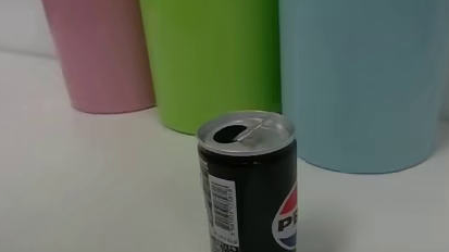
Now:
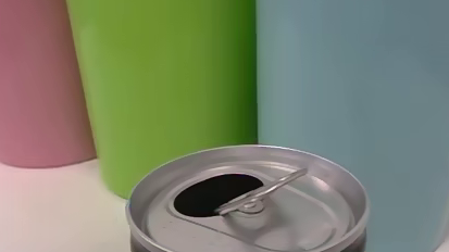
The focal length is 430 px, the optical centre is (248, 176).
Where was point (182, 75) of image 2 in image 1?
[223, 29]
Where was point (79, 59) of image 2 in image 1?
[146, 22]
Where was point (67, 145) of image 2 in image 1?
[133, 95]
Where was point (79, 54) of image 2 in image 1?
[146, 18]
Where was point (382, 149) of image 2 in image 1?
[369, 73]
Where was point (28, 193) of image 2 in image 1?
[105, 131]
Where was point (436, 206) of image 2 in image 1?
[417, 122]
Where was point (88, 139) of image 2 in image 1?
[149, 91]
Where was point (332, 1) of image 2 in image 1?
out of view
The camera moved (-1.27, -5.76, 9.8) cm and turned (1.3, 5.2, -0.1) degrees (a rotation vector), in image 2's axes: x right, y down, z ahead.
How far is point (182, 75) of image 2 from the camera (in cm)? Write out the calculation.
Match in image 1: (223, 29)
Lens distortion: small
Corrected for the turn = (223, 29) rotated by (-1.3, -5.2, 0.1) degrees = (184, 38)
Disparity in y = 38 − 75 = -37 px
Pixels from centre = 38 − 176 = -138 px
Depth = (focal length × move down − pixels from centre × move ahead) ÷ disparity = (430 × (-5.76) − (-138) × 9.8) ÷ (-37) = (-2476.8 − (-1352.4)) ÷ (-37) = -1124.4 ÷ (-37) = 30.4 cm
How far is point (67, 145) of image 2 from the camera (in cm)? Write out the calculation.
Match in image 1: (133, 95)
Lens distortion: small
Corrected for the turn = (133, 95) rotated by (-1.3, -5.2, 0.1) degrees = (91, 103)
Disparity in y = 103 − 145 = -42 px
Pixels from centre = 103 − 176 = -73 px
Depth = (focal length × move down − pixels from centre × move ahead) ÷ disparity = (430 × (-5.76) − (-73) × 9.8) ÷ (-42) = (-2476.8 − (-715.4)) ÷ (-42) = -1761.4 ÷ (-42) = 41.9 cm
